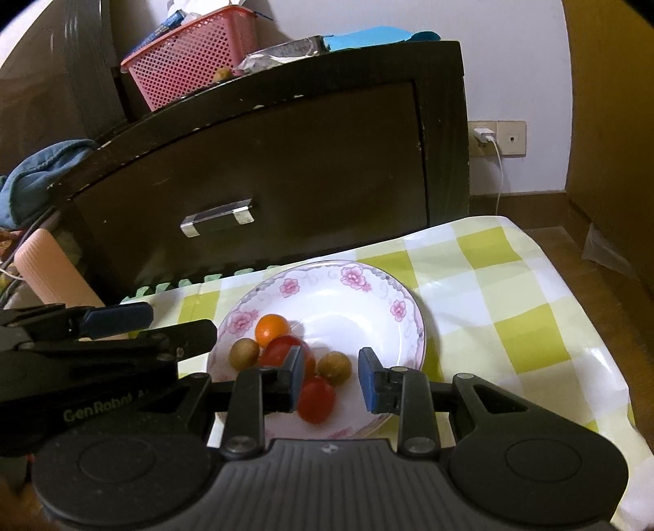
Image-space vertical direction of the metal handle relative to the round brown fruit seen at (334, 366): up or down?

up

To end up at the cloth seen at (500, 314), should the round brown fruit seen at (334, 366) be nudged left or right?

right

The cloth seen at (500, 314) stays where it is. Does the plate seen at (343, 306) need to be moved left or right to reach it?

right

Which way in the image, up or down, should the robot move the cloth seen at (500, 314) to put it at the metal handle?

up

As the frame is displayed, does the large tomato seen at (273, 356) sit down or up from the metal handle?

down

